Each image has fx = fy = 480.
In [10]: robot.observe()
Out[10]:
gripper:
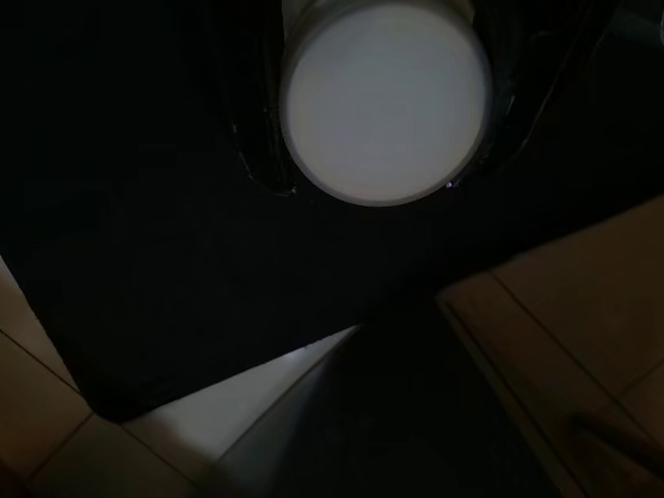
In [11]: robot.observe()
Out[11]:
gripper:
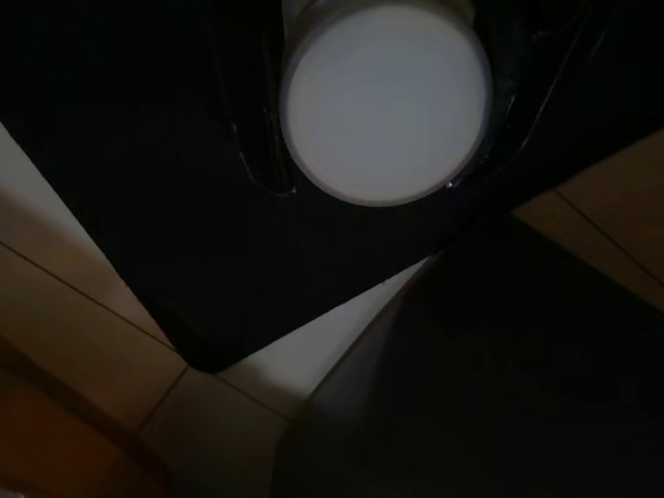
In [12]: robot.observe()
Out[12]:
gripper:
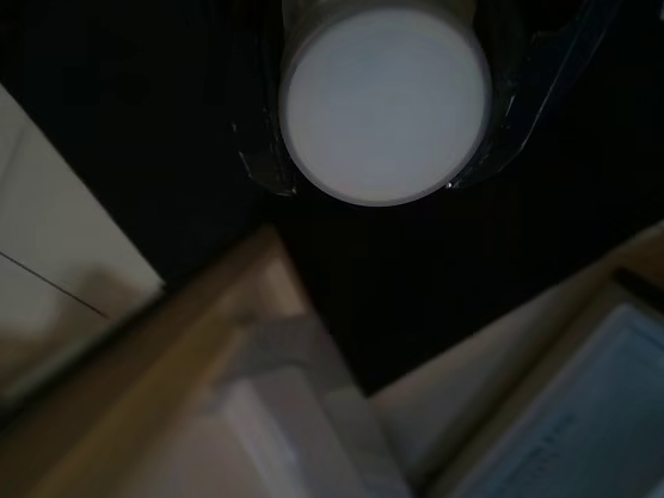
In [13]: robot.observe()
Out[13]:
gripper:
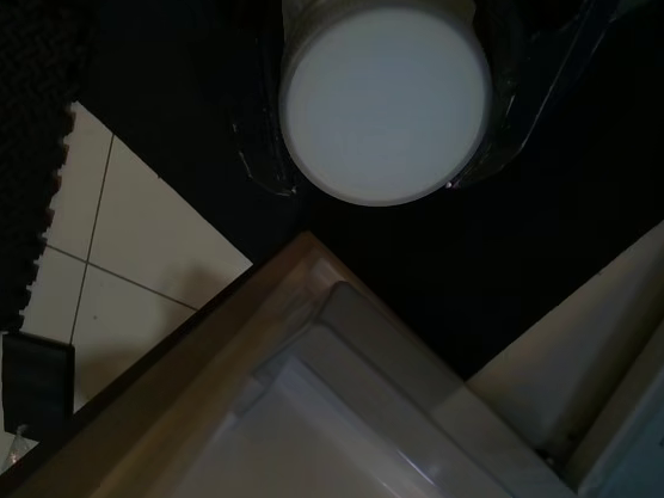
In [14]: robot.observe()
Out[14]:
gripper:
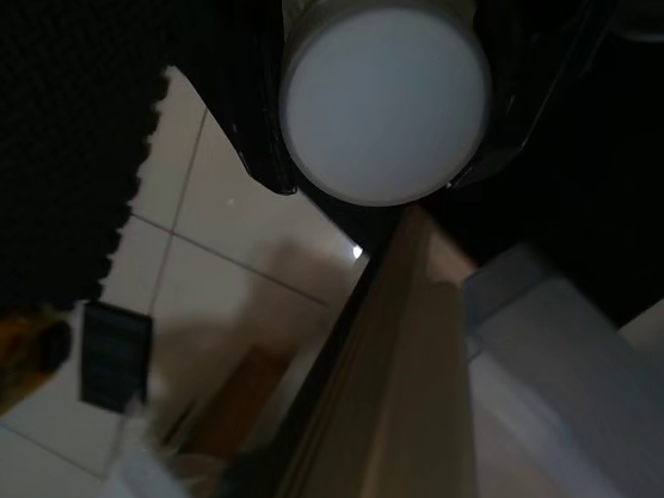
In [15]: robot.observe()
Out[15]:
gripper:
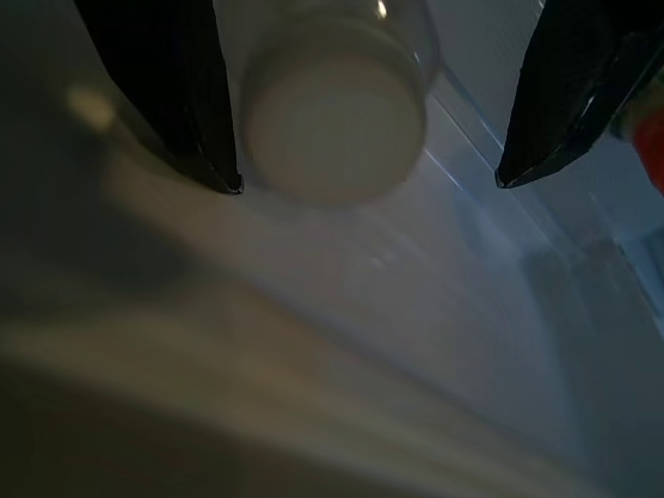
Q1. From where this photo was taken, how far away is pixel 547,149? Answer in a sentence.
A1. Relative to the camera, pixel 547,149 sits at a depth of 9.0cm.

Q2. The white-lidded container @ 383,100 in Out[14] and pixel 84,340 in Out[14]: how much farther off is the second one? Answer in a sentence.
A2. Measured from the camera, pixel 84,340 in Out[14] sits behind the white-lidded container @ 383,100 in Out[14] by 81.0cm.

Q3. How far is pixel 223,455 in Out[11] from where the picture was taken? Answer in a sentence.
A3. Pixel 223,455 in Out[11] lies at roughly 86.4cm from the camera.

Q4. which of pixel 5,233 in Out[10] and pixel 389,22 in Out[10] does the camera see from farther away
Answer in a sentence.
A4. Out of pixel 5,233 in Out[10] and pixel 389,22 in Out[10], the one further from the camera is pixel 5,233 in Out[10].

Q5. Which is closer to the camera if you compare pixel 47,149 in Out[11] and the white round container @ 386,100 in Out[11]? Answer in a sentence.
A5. When pixel 47,149 in Out[11] and the white round container @ 386,100 in Out[11] are compared by distance to the camera, the closer is the white round container @ 386,100 in Out[11].

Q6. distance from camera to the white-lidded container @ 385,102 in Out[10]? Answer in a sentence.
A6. Judging by eye, the white-lidded container @ 385,102 in Out[10] is 7.4cm from the camera.

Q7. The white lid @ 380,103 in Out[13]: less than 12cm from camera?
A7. yes

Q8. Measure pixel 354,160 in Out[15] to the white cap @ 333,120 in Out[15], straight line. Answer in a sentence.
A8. Measured in 3D, the distance from pixel 354,160 in Out[15] to the white cap @ 333,120 in Out[15] is 0.9cm.

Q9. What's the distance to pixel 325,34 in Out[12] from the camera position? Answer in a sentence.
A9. Judging by eye, pixel 325,34 in Out[12] is 6.7cm from the camera.

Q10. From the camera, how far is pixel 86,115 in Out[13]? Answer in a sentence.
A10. Along the camera's viewing axis, pixel 86,115 in Out[13] is 72.8cm out.

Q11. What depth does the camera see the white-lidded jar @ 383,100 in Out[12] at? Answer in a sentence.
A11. Seen from the camera, the white-lidded jar @ 383,100 in Out[12] lies at a depth of 7.2cm.

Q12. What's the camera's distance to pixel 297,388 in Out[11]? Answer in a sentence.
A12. From where the picture was taken, pixel 297,388 in Out[11] is about 81.9cm away.

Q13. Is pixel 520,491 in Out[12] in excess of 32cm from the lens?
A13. yes

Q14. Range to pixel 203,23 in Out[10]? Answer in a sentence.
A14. The distance from the camera to pixel 203,23 in Out[10] is 6.2cm.

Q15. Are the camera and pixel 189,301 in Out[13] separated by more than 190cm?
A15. no

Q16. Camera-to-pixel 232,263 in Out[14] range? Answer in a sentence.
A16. The distance between the lens and pixel 232,263 in Out[14] is 80.6cm.

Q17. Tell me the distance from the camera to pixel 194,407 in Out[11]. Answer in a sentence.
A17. The distance between the lens and pixel 194,407 in Out[11] is 82.9cm.

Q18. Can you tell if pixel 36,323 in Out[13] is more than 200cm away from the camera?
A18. no

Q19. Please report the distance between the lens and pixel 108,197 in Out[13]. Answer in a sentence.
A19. Relative to the camera, pixel 108,197 in Out[13] sits at a depth of 76.7cm.

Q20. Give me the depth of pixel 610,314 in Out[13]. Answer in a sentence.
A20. Seen from the camera, pixel 610,314 in Out[13] lies at a depth of 66.3cm.

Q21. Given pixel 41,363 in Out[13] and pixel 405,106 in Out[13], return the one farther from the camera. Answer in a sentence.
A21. Of pixel 41,363 in Out[13] and pixel 405,106 in Out[13], the one with the larger depth is pixel 41,363 in Out[13].

